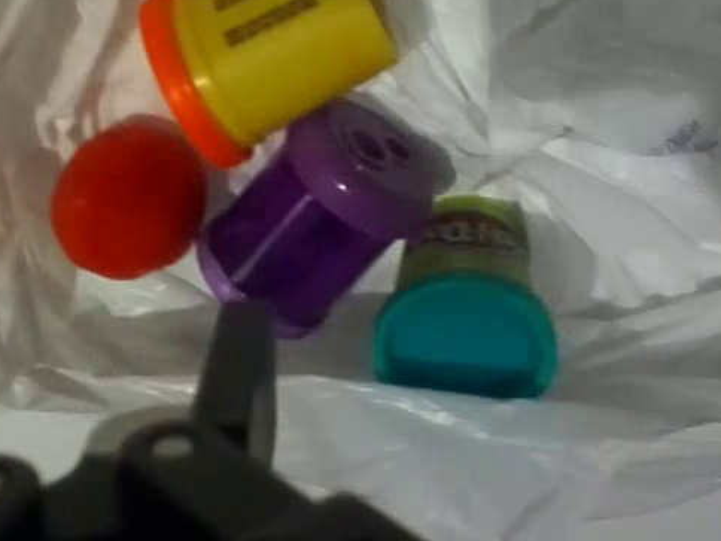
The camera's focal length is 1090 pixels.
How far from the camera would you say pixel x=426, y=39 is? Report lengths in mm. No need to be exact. Roughly 301 millimetres from the viewpoint.
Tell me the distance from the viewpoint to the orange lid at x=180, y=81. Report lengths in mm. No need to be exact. It's about 268 millimetres away.
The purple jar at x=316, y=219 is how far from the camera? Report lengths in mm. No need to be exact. It's about 301 millimetres away.
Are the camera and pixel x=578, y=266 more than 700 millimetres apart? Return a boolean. False
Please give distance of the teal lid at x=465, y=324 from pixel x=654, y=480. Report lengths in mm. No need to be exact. That's roughly 83 millimetres.
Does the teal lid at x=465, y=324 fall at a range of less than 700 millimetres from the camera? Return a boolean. True
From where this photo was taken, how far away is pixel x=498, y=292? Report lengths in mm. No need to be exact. Its depth is about 289 millimetres.
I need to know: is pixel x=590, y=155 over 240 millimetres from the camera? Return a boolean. True
